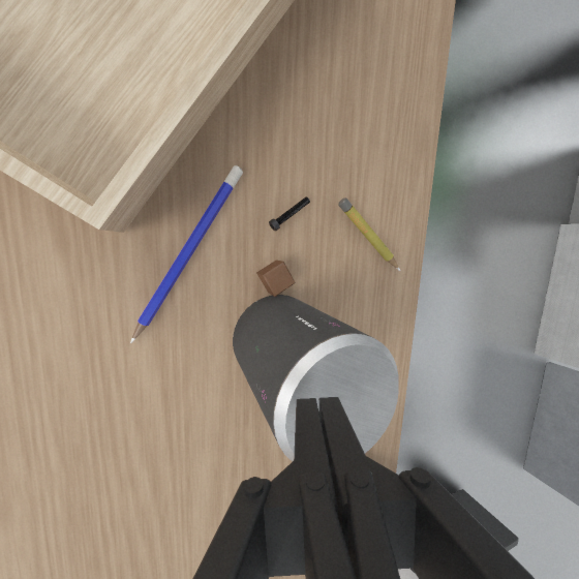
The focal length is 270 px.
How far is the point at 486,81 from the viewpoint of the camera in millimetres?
1190

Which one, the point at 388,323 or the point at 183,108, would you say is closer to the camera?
the point at 183,108

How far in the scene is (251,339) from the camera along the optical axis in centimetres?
17.3

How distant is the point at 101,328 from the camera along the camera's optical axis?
0.598 feet

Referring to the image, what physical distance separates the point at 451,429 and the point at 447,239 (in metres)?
1.099

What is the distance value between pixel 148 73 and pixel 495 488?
274.6 cm

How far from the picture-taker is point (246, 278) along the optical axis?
0.215 meters

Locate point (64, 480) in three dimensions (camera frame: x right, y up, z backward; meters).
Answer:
(-0.160, -0.135, -0.190)

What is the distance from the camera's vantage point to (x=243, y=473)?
24.5cm

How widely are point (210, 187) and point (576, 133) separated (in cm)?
227.9

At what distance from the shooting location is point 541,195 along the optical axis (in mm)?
1486

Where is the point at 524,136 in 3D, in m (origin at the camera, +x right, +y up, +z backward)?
(1.187, 0.769, -1.350)

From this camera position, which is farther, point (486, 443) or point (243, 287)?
point (486, 443)

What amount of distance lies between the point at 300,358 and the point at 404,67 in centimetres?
27.2

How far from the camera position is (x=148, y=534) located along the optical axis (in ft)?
0.723

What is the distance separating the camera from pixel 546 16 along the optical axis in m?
1.261

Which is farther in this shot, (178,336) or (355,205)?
(355,205)
